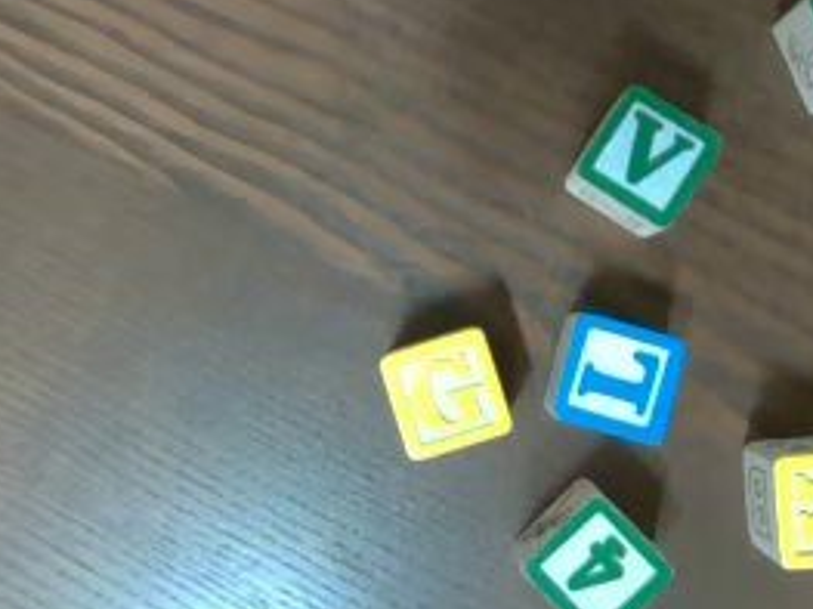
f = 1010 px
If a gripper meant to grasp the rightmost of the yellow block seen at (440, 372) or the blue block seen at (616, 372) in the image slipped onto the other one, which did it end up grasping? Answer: the yellow block
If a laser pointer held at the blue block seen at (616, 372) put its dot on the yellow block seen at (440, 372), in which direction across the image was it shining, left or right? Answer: left
